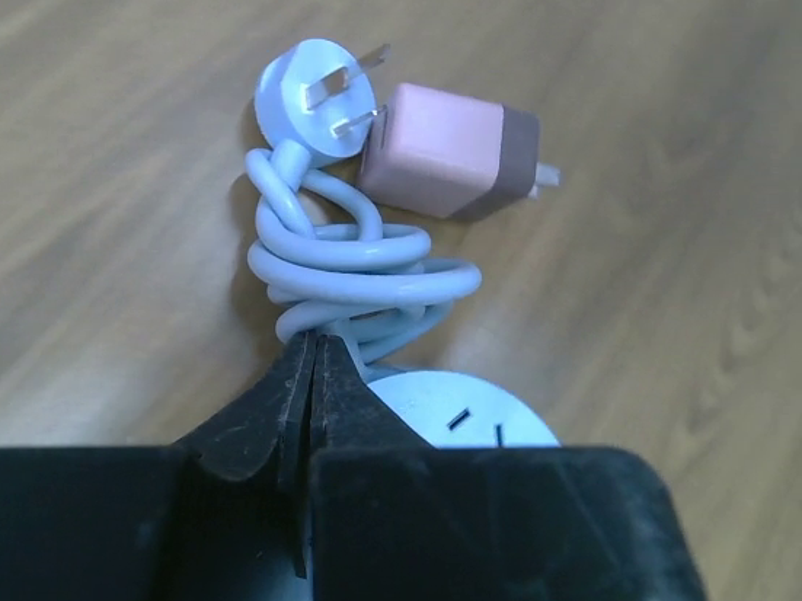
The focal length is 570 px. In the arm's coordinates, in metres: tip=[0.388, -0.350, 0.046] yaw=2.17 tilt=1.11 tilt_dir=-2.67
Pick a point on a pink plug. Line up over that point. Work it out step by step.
Pink plug: pixel (447, 156)
Spot straight below the gripper: (298, 352)
Error right in the picture ~ 0.034 m
Error up in the picture ~ 0.052 m
Picture right, in the arm's axes = (cos(yaw), sin(yaw)) = (cos(2.17), sin(2.17)) = (-0.564, 0.826)
Picture up, in the arm's axes = (-sin(yaw), cos(yaw)) = (-0.826, -0.564)
Move = error right * picture right + error up * picture up = 0.034 * (-0.564, 0.826) + 0.052 * (-0.826, -0.564) = (-0.062, -0.001) m
Goal = tip + move = (0.388, -0.350) + (-0.062, -0.001) = (0.326, -0.351) m
Distance to move = sqrt((-0.062)**2 + (-0.001)**2) = 0.062 m
Lined up before the move (within 0.02 m)? 0.062 >= 0.02, so no
